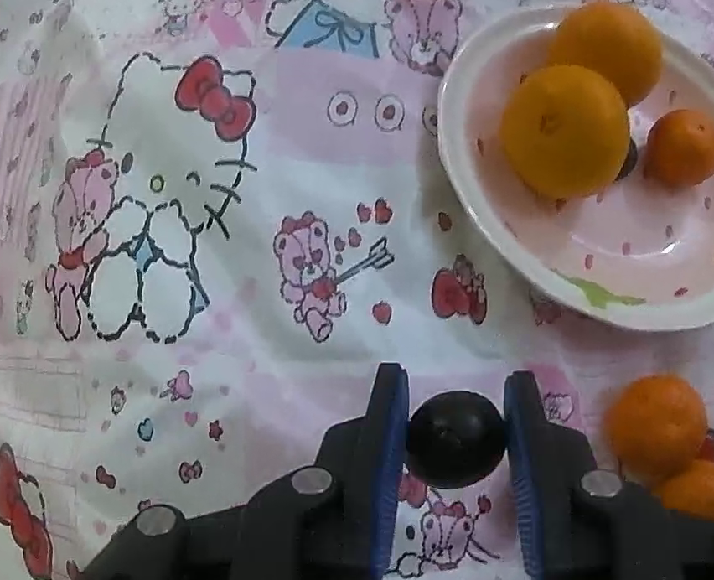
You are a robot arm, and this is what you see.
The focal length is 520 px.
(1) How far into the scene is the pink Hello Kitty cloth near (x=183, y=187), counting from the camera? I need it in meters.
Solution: 0.213 meters
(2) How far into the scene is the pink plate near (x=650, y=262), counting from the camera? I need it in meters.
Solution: 0.232 meters
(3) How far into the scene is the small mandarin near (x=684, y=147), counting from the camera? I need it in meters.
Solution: 0.219 meters
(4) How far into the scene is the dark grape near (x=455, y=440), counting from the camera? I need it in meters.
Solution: 0.106 meters
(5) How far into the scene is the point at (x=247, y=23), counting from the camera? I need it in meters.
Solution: 0.237 meters
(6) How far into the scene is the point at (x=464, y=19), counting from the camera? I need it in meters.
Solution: 0.254 meters
